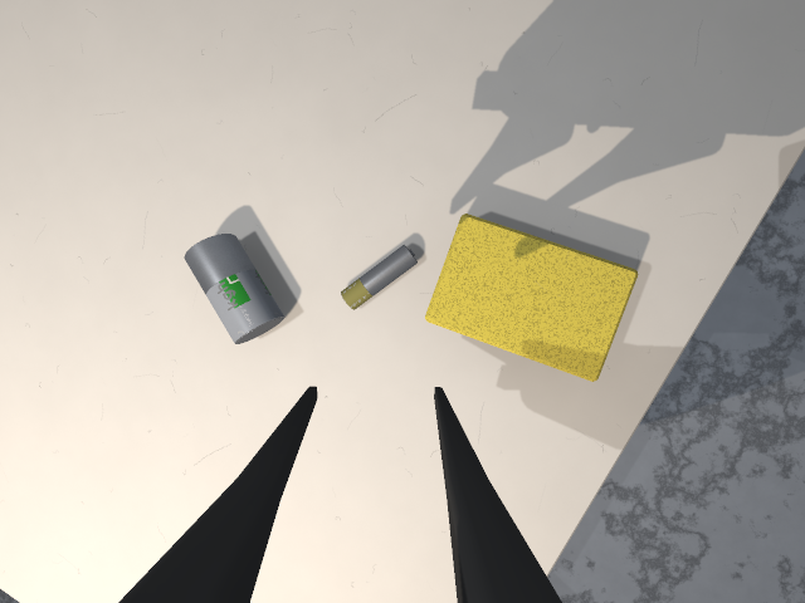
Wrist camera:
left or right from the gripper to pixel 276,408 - left
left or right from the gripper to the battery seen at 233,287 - left
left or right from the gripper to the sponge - right
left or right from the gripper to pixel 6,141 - left
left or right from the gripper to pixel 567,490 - right
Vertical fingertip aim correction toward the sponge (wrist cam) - up
